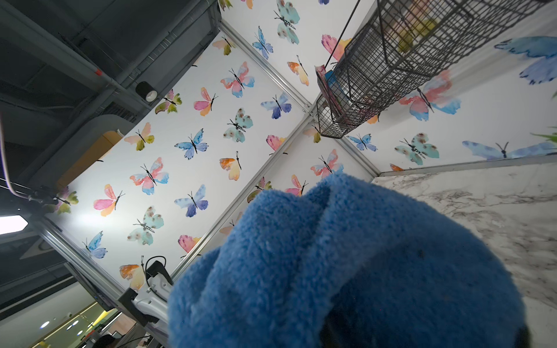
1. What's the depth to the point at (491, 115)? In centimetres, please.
39.2 centimetres.
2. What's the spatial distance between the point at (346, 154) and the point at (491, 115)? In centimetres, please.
52.0 centimetres.
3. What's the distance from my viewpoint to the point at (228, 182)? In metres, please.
0.865 metres.
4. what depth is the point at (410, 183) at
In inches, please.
24.2 inches.
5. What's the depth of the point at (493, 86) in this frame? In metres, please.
0.355 metres.
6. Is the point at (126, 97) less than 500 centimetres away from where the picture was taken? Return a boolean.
True
